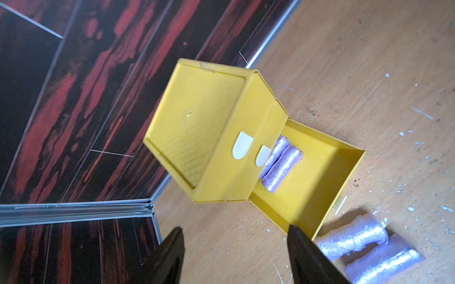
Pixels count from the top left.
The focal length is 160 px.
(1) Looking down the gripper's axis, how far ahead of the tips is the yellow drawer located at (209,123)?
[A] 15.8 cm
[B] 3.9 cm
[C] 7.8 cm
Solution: [A]
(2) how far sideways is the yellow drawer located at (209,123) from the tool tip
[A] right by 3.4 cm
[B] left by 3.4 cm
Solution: [B]
